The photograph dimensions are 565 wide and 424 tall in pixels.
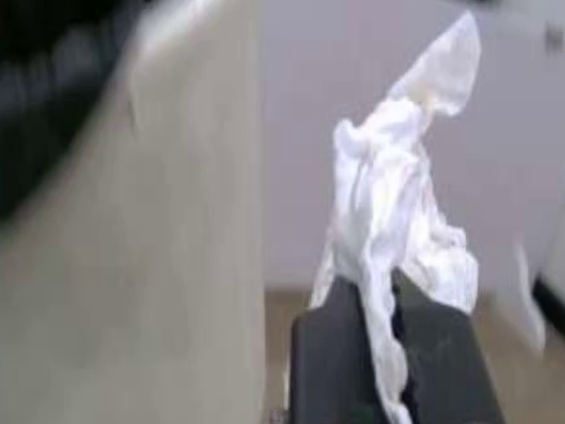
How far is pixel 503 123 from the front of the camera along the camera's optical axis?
1134mm

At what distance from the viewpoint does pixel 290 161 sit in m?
0.990

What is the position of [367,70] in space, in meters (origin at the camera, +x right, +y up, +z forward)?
(0.132, 0.162, 0.981)

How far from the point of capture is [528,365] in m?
1.072

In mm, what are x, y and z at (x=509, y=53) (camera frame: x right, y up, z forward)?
(389, 203, 1079)

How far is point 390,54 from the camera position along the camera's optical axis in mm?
984

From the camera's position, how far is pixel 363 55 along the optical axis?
96.8 centimetres

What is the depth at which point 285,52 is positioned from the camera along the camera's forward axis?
91.7 centimetres

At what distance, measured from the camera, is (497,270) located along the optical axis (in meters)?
1.240

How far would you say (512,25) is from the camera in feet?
3.445

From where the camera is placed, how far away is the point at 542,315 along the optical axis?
1.217m
